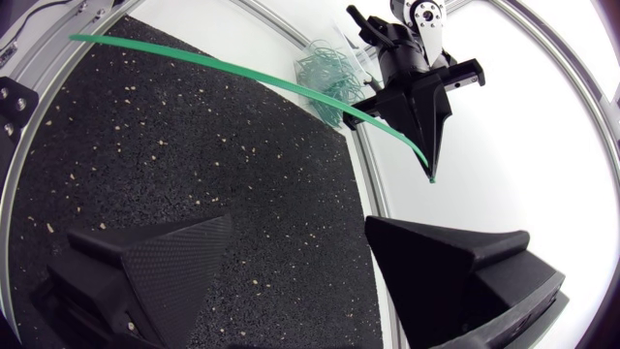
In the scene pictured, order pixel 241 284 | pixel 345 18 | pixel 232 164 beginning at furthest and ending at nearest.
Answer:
1. pixel 345 18
2. pixel 232 164
3. pixel 241 284

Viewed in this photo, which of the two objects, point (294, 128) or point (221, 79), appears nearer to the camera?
point (221, 79)

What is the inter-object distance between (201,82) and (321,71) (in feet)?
0.950

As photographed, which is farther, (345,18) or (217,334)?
(345,18)

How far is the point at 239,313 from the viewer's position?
194 mm

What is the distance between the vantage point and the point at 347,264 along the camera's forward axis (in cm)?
36.8

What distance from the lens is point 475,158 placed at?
0.432 m

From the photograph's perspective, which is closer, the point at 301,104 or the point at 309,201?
the point at 309,201

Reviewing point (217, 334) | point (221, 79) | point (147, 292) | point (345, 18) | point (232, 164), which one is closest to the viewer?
point (147, 292)

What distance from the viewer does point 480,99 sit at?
441 millimetres

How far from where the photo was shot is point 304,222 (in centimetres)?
33.6

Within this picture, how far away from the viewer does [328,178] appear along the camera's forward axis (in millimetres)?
441

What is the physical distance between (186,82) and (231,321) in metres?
0.312

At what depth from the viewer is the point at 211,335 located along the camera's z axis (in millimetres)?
158

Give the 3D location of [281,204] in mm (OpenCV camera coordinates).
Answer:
(-28, 59, 316)

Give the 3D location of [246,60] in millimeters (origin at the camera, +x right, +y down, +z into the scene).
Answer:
(-116, -221, 426)

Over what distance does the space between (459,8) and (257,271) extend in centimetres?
101.1

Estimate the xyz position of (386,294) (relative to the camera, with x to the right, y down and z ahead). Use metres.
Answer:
(0.211, 0.324, 0.447)

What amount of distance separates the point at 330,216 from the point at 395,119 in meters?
0.252

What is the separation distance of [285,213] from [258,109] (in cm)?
18.3

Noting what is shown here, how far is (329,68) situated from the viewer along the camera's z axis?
45.8cm

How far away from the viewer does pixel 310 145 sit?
0.444 metres

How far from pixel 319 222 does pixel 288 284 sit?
0.127 metres
